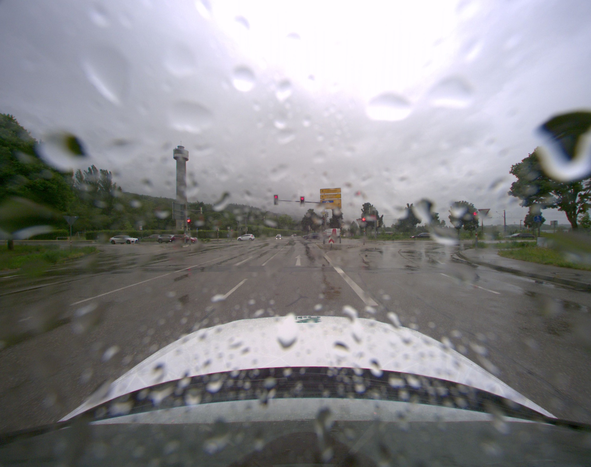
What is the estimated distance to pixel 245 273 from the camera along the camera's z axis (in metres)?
8.40

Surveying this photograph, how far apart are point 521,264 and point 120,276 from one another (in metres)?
16.6

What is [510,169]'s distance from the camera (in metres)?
20.2

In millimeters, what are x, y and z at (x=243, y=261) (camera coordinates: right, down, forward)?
(-3035, 1555, 11917)

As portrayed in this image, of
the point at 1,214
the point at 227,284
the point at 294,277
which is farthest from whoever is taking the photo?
the point at 1,214

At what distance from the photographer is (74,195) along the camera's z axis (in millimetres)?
22063

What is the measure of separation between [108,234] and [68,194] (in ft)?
154

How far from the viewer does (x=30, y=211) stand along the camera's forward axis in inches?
936

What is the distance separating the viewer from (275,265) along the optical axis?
1032cm

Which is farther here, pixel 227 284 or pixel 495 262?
pixel 495 262

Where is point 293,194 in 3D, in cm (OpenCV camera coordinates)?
(-84, -466, 2803)

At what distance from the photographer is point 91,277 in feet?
27.0

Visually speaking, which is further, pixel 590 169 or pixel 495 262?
pixel 590 169

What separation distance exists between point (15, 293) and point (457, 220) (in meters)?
66.7

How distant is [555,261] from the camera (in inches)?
383

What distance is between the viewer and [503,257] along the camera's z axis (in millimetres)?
12844

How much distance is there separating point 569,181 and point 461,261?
13.7 metres

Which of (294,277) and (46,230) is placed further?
(46,230)

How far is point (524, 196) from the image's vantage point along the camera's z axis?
20108mm

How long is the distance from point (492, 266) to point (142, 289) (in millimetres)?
14137

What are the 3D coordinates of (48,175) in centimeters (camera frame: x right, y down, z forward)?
(-2154, -476, 1899)

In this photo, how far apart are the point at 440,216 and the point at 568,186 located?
2130 inches

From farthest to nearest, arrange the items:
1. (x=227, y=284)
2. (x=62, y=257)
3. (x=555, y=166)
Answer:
(x=555, y=166) > (x=62, y=257) > (x=227, y=284)
